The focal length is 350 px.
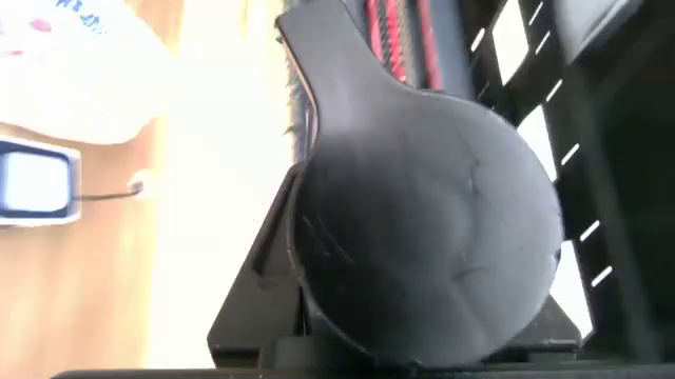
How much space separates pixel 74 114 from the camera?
1.549ft

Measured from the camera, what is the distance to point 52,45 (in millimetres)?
478

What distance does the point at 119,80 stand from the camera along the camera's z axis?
535 millimetres

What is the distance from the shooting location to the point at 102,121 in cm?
51.1

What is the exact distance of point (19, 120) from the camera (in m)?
0.410

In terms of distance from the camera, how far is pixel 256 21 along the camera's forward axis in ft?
2.119

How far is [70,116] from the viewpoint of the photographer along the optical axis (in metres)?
0.468

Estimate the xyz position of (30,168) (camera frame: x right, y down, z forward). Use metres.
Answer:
(-0.355, -0.021, 0.396)

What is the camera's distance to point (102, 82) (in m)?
0.524

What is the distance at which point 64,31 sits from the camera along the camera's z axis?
48.5 centimetres
